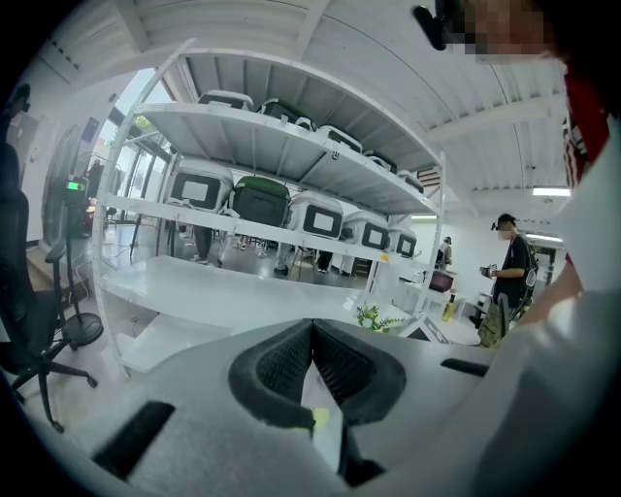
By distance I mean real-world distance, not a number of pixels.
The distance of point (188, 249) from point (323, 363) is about three hundred sixty-four centimetres.
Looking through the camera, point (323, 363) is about nine centimetres away.
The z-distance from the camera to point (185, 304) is forty-eight centimetres.
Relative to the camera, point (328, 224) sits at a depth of eighty-two centimetres.
